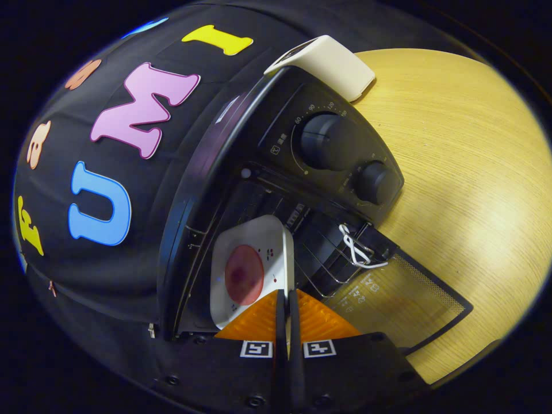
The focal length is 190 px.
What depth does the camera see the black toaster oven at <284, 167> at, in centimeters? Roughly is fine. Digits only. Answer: 10
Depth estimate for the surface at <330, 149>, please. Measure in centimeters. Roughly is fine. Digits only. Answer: 9
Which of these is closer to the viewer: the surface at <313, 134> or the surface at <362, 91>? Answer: surface at <313, 134>
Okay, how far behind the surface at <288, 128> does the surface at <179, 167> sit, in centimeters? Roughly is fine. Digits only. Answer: 49
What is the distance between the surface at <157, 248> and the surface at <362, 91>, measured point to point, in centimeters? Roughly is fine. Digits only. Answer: 88
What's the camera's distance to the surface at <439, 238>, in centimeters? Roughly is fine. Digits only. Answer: 13
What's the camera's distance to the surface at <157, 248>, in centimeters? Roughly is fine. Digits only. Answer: 65
